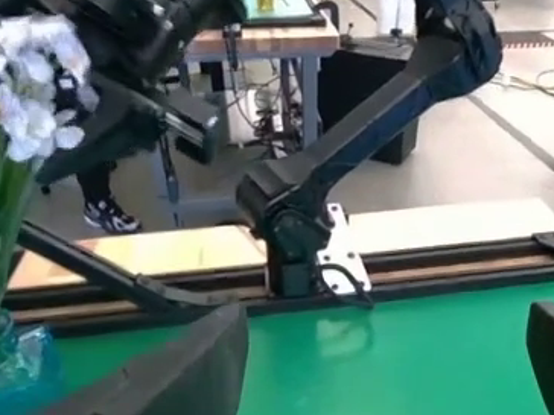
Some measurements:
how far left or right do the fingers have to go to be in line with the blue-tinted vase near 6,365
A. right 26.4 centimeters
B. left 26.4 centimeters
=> B.
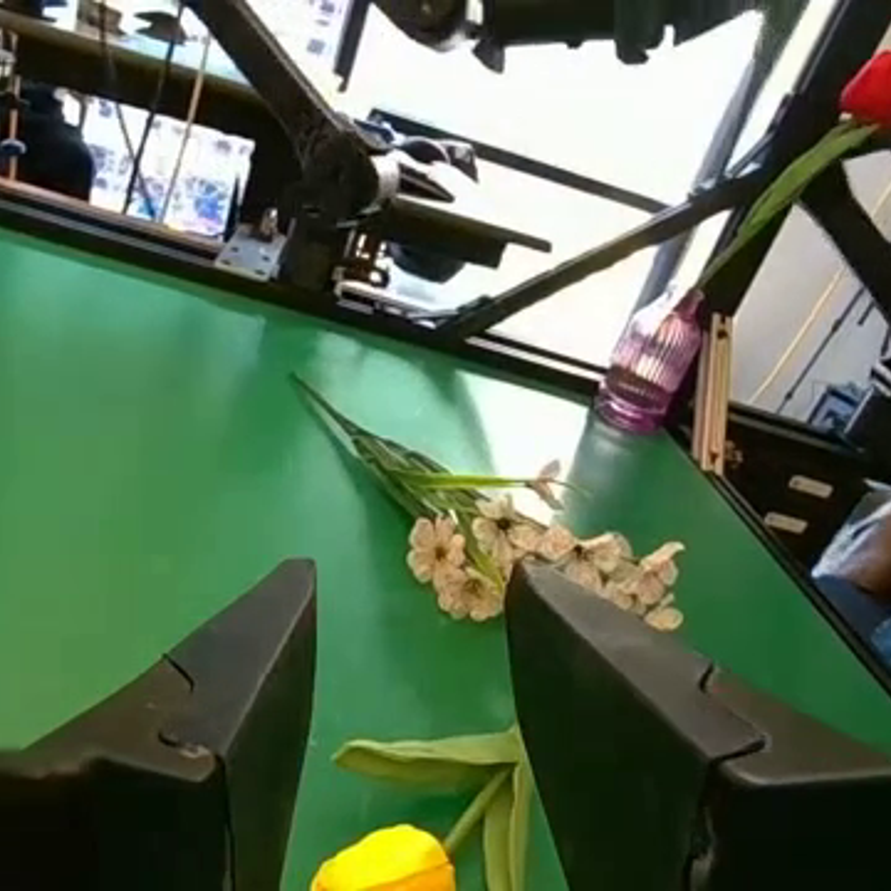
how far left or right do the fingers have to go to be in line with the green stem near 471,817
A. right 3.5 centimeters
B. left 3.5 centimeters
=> A.
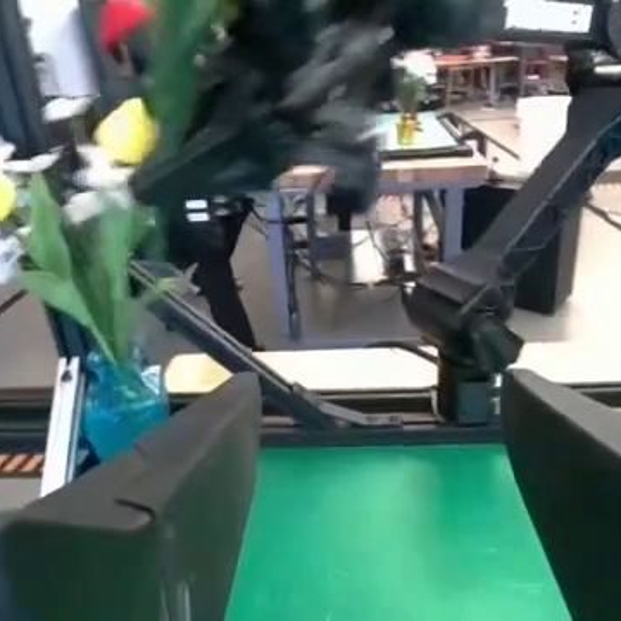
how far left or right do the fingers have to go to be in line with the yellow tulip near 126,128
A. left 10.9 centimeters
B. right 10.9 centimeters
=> A.
